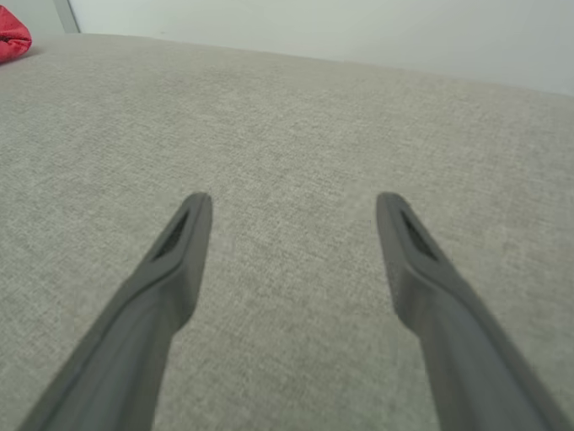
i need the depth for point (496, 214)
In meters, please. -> around 0.162 meters
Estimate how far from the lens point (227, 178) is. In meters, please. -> around 0.195 meters
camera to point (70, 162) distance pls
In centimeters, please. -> around 21.8 centimeters
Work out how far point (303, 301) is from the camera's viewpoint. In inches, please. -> around 5.4 inches
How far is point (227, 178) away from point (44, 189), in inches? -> around 3.6 inches
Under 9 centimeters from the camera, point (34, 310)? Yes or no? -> no
